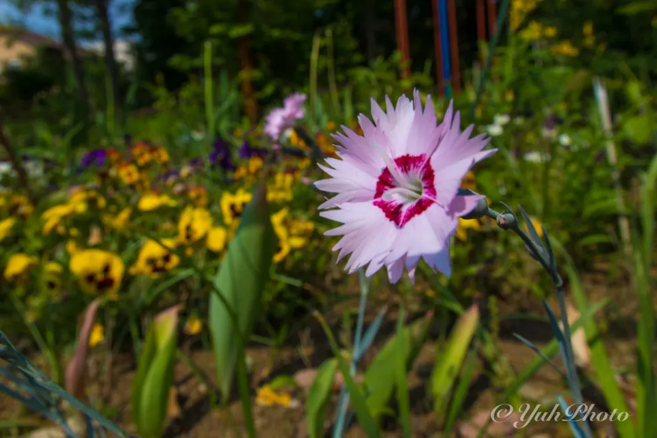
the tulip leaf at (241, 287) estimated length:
152 mm
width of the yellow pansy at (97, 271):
47 mm
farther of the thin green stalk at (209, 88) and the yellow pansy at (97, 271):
The thin green stalk
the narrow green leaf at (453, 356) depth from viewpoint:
482 mm
